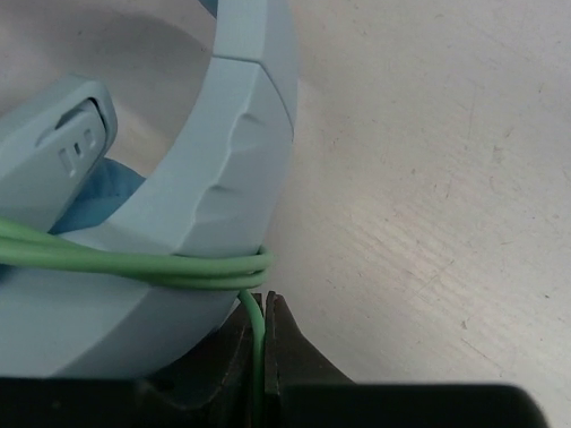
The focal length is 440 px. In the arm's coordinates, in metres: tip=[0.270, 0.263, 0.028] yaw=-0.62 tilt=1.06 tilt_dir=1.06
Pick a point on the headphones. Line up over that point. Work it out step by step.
Headphones: at (40, 323)
Where the gripper would land: (264, 306)
Error right in the image ≈ -0.024 m
Error up in the image ≈ -0.007 m
Image right, in the arm's axes = (cos(yaw), sin(yaw)) = (cos(-0.62), sin(-0.62)) = (0.814, -0.581)
Image up, in the arm's axes = (-sin(yaw), cos(yaw)) = (0.581, 0.814)
Move = error right * image right + error up * image up = -0.024 * (0.814, -0.581) + (-0.007) * (0.581, 0.814) = (-0.024, 0.008) m
Target = tip + move = (0.270, 0.263) + (-0.024, 0.008) = (0.246, 0.271) m
Distance to move = sqrt((-0.024)^2 + 0.008^2) = 0.025 m
Lined up before the move (within 0.02 m)? 0.025 >= 0.02, so no
